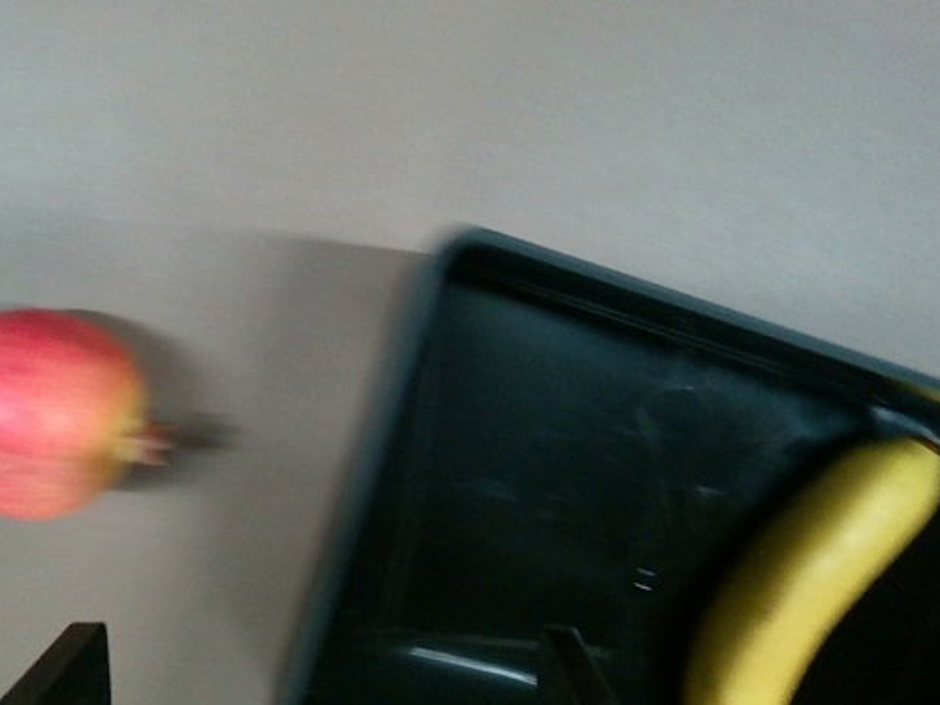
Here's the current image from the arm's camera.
[request] Determine the axial distance between the fingertips and the oval fruit seen at x=27, y=399.
A. 0.146m
B. 0.079m
[reply] B
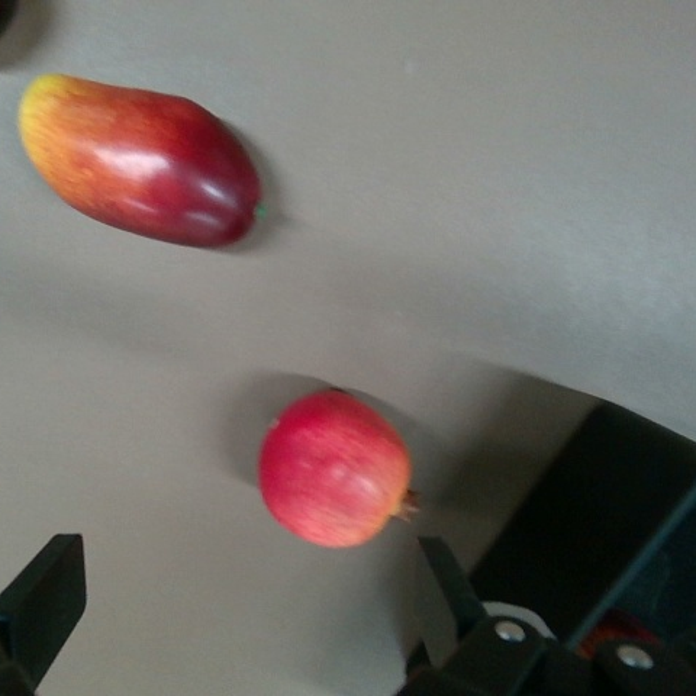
[request] Determine the axial distance between the fingertips and the oval fruit seen at x=142, y=160.
A. 0.093m
B. 0.196m
[reply] A
